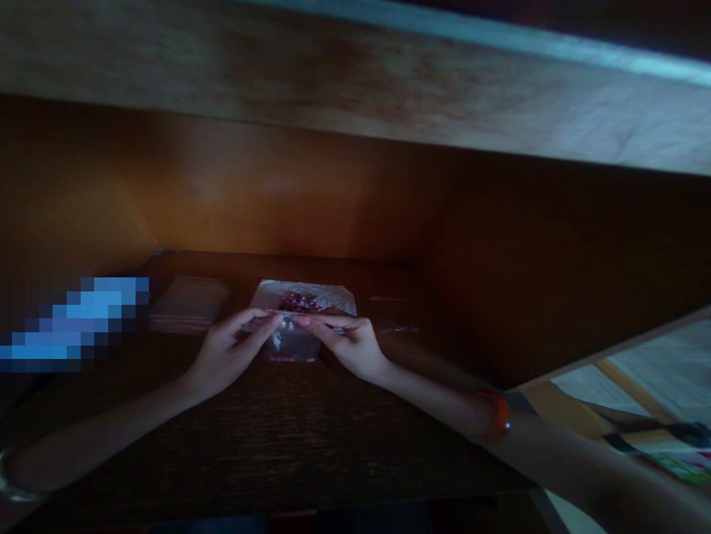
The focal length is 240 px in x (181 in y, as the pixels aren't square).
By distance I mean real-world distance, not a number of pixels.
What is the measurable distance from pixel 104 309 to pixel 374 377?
36.2 cm

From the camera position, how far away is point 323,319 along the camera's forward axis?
0.264 meters

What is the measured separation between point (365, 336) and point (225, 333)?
0.483ft

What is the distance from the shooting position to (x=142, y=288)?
1.053ft

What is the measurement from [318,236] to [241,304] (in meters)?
0.226

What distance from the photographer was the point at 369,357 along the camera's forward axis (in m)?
0.257

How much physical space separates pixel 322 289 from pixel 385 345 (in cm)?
16.8

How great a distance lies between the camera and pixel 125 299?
0.304 meters

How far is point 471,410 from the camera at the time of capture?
25.5cm

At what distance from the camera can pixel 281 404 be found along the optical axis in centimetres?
24.4

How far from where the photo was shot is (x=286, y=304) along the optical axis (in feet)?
1.231

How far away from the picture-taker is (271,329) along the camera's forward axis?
0.245 m

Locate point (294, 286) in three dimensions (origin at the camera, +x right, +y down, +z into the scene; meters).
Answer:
(-0.115, 0.048, 0.425)

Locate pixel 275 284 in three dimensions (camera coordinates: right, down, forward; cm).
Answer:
(-14.9, 4.4, 42.0)

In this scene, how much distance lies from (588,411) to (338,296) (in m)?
0.465

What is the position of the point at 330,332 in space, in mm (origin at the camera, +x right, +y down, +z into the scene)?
(-28, 95, 255)

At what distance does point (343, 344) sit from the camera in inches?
9.87
